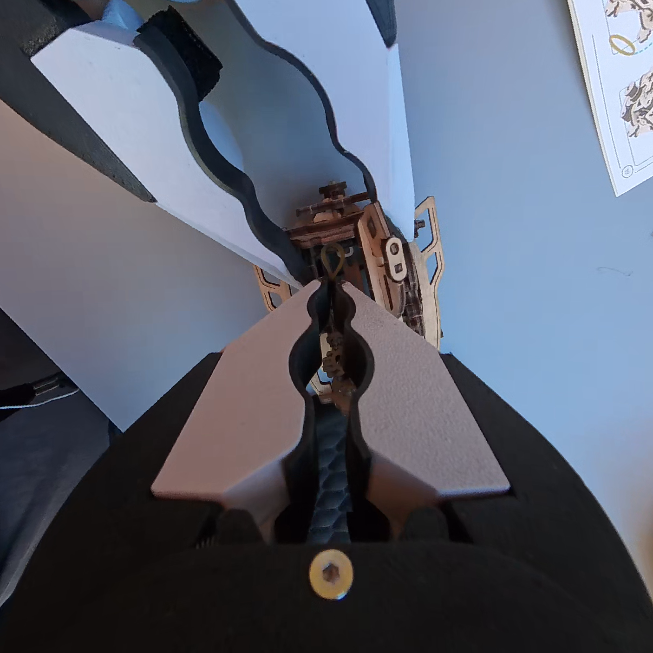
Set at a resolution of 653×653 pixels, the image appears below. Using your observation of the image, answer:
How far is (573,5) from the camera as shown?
0.16m

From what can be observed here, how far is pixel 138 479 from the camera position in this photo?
0.224 ft

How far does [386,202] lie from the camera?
11.7 centimetres

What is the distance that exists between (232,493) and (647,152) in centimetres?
25.8

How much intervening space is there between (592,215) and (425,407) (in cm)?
19.6

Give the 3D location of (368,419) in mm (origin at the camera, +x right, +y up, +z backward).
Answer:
(9, -19, -78)

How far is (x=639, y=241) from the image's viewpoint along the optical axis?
21.2cm

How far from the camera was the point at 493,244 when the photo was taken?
0.21 metres

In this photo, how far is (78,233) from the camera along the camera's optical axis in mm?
189

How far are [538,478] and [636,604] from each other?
0.02 m

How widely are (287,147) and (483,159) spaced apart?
101 millimetres

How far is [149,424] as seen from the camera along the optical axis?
0.257ft

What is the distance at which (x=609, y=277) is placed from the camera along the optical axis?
22.0 cm

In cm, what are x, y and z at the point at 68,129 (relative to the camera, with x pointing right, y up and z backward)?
(-6.7, 5.1, -9.8)

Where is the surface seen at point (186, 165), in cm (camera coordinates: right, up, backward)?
(-3.9, 4.6, -10.6)

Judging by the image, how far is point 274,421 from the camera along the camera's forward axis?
0.08m
